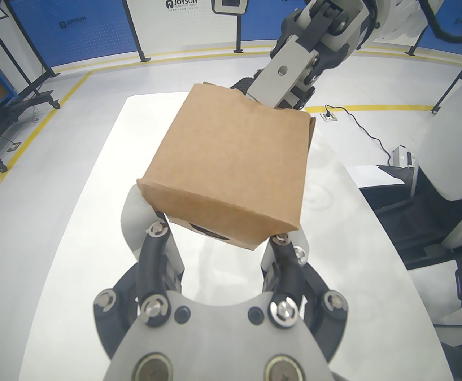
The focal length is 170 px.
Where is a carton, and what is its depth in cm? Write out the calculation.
Pixel: (231, 158)
Edge pixels: (160, 144), (303, 189)
Size in pixels = sqrt((303 - 160)^2 + (189 - 144)^2) = 150 px
Actual size: about 7.6 cm
Distance = focal length * actual size / size in pixels = 170 * 7.6 / 150 = 8.6 cm
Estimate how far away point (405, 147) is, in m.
1.304
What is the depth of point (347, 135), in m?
1.413
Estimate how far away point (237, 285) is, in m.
0.260
